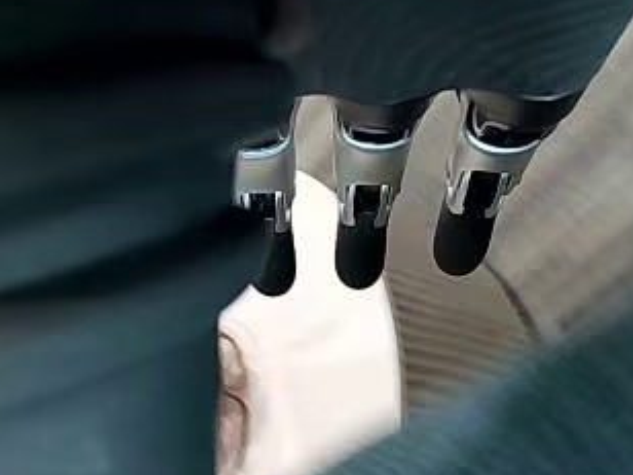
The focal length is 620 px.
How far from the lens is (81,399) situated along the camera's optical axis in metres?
0.055

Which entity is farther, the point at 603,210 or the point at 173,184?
the point at 603,210

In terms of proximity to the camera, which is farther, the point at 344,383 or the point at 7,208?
the point at 344,383

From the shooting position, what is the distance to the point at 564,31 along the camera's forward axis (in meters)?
0.088

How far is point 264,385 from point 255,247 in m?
0.504

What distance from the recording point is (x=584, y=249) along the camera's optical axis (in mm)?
644

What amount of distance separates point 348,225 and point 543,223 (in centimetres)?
55.1

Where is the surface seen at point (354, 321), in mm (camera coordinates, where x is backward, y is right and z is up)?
(-490, 31, -68)

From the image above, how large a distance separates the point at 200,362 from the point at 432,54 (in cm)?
5.1

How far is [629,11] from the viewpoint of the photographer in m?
0.088

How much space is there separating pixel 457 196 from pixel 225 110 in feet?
0.395

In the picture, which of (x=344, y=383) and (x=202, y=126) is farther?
(x=344, y=383)

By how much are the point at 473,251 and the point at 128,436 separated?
14.5 cm

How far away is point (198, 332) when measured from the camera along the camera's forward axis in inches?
2.46

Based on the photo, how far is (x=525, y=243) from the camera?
2.297 feet

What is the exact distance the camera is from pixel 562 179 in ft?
2.239

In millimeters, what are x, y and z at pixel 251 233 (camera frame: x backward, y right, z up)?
(-68, -7, 0)

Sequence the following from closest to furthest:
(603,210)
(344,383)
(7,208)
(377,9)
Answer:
1. (7,208)
2. (377,9)
3. (344,383)
4. (603,210)

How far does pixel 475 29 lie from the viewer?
0.278 feet

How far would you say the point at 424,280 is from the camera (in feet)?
1.897

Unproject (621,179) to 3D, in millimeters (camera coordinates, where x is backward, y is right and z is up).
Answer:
(-631, 303, 54)

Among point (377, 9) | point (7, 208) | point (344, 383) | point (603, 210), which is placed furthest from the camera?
point (603, 210)

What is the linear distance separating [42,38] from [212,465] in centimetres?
4.7
